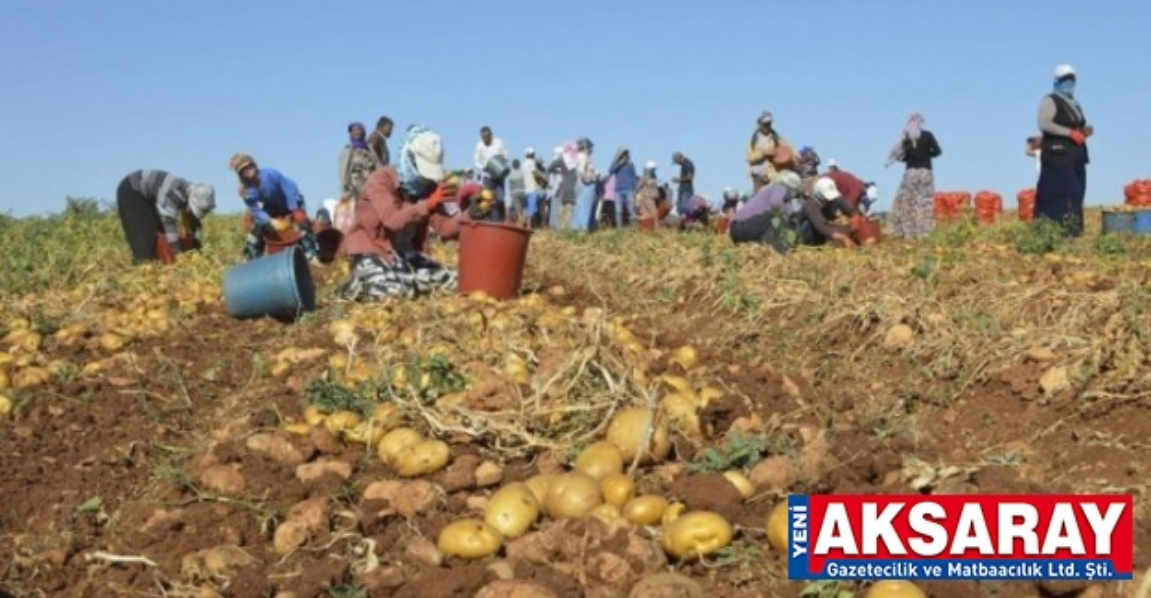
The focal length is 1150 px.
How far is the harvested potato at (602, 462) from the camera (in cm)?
331.2
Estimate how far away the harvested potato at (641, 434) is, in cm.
344.7
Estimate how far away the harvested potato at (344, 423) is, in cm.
393.9
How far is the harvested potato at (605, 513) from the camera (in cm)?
297.7
